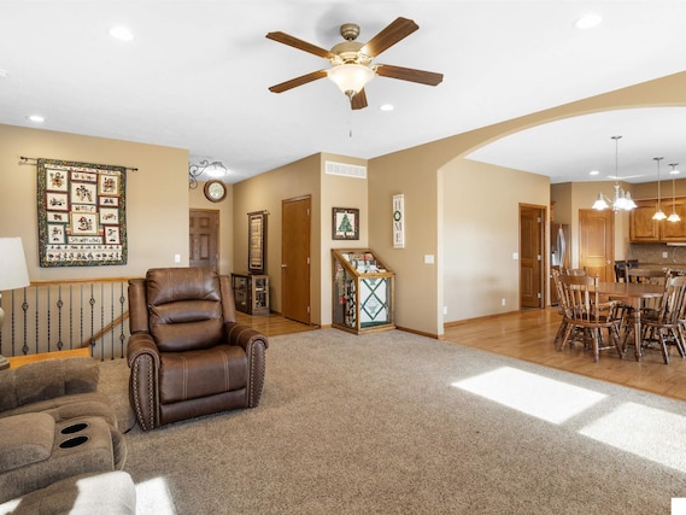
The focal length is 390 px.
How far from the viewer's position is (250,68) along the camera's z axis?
3.20 metres

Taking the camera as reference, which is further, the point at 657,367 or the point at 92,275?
the point at 92,275

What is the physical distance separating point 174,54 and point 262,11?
3.10 feet

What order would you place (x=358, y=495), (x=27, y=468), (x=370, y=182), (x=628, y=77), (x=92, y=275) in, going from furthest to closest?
(x=370, y=182)
(x=92, y=275)
(x=628, y=77)
(x=358, y=495)
(x=27, y=468)

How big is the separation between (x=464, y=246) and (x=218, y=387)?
4.78 meters

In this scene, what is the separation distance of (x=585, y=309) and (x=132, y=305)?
4668mm

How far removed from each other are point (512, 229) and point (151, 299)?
622 centimetres

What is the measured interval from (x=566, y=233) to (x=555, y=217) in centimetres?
47

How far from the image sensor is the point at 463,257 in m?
6.54

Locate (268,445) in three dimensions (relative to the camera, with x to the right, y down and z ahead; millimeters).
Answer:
(-485, 1226, 2577)

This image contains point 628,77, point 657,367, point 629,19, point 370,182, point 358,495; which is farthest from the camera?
point 370,182

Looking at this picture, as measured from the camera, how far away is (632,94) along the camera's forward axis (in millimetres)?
3447

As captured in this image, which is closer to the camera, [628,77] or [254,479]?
[254,479]

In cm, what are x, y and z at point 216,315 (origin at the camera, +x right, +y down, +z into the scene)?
(-112, 51, 352)

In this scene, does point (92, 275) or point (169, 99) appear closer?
point (169, 99)

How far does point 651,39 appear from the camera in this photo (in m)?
2.69

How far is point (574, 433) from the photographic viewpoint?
2677 millimetres

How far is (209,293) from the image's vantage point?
3.61 meters

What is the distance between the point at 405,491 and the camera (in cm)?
207

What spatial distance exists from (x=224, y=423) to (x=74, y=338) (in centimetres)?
321

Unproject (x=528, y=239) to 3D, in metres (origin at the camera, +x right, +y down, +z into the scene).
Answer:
(3.80, -0.37, 7.97)

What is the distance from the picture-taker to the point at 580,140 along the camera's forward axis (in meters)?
5.37

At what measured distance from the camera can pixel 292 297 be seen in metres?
6.89
